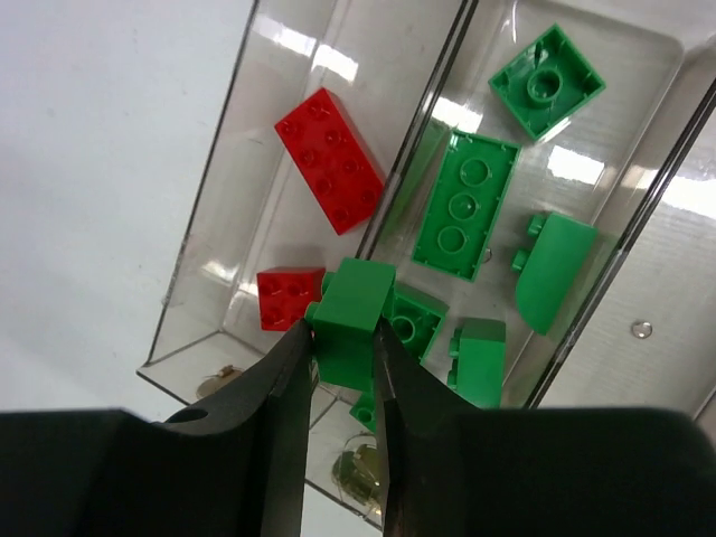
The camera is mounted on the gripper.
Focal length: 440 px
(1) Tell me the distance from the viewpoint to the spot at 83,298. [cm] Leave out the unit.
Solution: 30.1
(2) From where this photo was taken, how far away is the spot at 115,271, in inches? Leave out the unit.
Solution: 11.3
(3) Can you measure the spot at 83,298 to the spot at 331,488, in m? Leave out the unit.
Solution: 0.221
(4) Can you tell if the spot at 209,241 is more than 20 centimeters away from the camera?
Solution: Yes.
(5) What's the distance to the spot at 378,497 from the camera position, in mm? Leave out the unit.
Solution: 198
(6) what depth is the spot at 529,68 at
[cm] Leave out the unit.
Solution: 17.4
